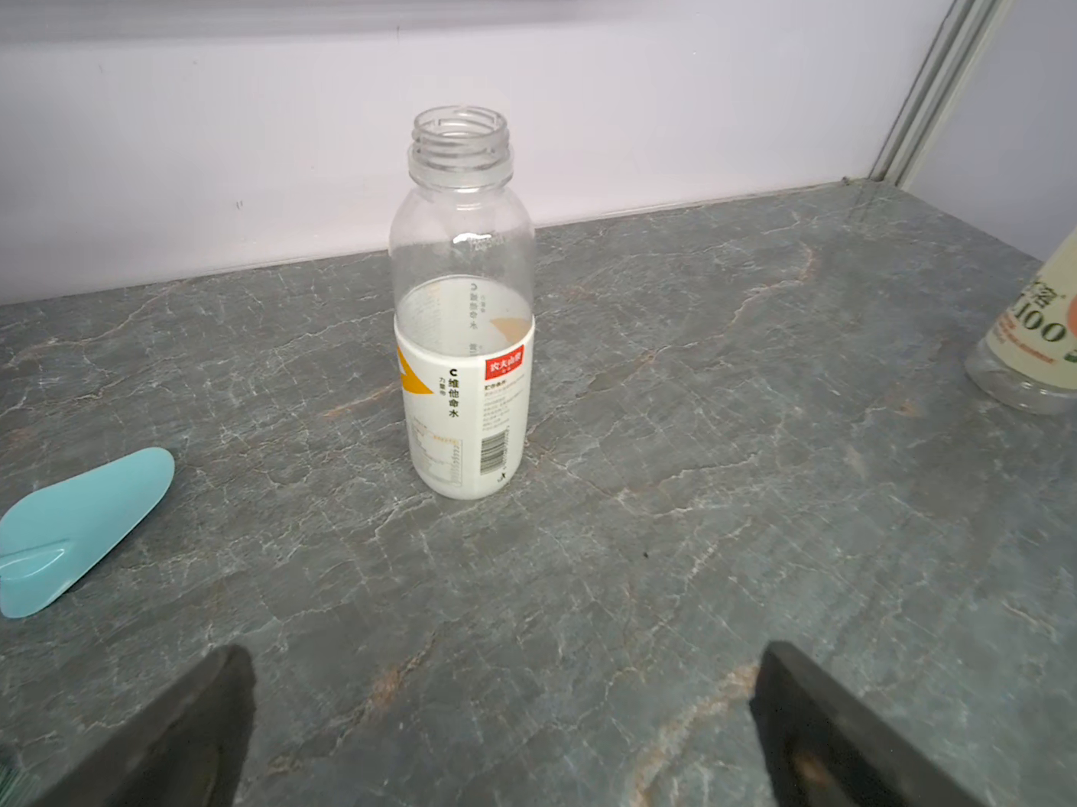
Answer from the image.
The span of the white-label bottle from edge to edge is 6.0 centimetres.
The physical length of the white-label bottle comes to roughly 18.0 centimetres.
